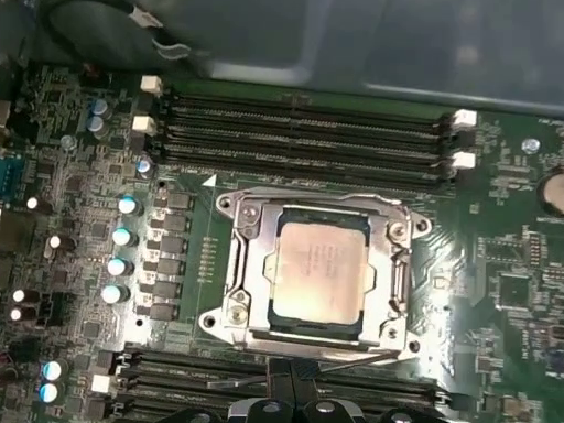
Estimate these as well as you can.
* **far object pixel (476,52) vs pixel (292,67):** pixel (292,67)
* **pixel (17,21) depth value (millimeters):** 171
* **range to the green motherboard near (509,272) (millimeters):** 212
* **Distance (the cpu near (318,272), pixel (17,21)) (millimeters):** 165
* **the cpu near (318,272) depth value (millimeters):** 200
